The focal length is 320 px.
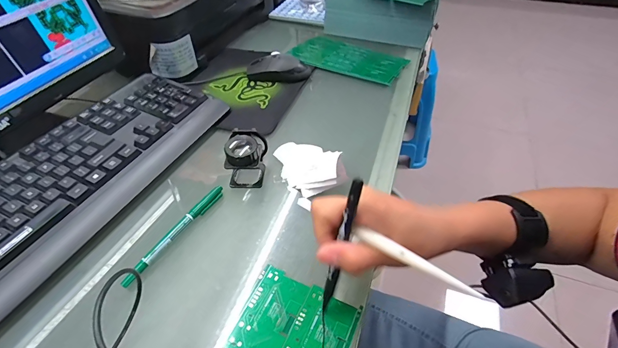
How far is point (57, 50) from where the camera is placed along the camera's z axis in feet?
1.388

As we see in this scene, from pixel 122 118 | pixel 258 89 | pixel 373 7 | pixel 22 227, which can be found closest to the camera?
pixel 22 227

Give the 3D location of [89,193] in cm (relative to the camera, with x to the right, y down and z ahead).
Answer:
(-24.8, 2.2, 36.4)

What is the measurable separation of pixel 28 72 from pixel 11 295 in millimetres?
265

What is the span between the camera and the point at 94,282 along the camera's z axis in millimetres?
313

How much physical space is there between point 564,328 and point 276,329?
1043 millimetres

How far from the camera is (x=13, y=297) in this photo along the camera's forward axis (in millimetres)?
297

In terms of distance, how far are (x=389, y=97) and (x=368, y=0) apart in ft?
0.742

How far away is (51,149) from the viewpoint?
39.3 centimetres

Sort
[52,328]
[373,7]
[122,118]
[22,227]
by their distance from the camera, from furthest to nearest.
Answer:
[373,7] → [122,118] → [22,227] → [52,328]

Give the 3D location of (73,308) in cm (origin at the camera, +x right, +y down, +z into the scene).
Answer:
(-21.6, 12.3, 29.4)

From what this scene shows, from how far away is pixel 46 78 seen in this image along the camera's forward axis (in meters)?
0.416

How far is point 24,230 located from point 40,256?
0.030 meters

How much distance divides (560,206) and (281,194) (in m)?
0.302

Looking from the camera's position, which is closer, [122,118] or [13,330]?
[13,330]

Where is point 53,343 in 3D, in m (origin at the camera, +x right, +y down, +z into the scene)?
(-0.221, 0.146, 0.278)

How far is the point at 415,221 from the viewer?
25.3 cm

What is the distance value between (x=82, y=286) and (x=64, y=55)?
0.312 meters

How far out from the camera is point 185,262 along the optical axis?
1.082 feet

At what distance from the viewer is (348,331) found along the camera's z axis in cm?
27.5

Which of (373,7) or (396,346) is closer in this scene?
(396,346)

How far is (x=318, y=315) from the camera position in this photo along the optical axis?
0.285 metres

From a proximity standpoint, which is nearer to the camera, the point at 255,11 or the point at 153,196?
the point at 153,196
